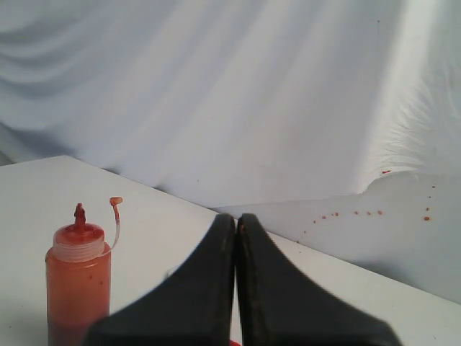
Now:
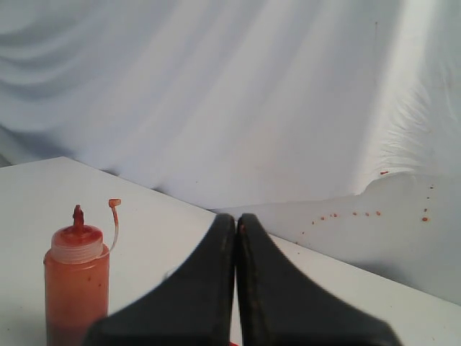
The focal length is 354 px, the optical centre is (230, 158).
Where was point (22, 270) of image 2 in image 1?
[23, 268]
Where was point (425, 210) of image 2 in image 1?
[427, 209]
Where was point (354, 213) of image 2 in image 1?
[356, 212]
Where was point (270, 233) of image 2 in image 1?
[271, 233]
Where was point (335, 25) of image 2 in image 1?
[337, 23]
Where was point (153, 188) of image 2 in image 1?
[154, 187]
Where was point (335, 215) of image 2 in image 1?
[336, 214]
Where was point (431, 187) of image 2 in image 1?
[433, 186]
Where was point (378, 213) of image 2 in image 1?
[380, 212]
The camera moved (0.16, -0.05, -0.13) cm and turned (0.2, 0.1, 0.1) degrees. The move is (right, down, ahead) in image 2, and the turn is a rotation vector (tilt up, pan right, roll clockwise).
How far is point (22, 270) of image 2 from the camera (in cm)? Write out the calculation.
In image 1: (23, 268)
Lens distortion: small
Corrected for the turn = (23, 268) rotated by (-0.2, -0.1, -0.1) degrees = (22, 270)
Disparity in x = 22 - 22 = 0 px, too small to triangulate
Estimated depth ≈ 59.8 cm
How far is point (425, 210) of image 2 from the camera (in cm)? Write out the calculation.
In image 1: (427, 209)
Lens distortion: small
Corrected for the turn = (427, 209) rotated by (-0.2, -0.1, -0.1) degrees = (426, 210)
Disparity in x = 426 - 425 = 1 px, too small to triangulate
Estimated depth ≈ 66.8 cm
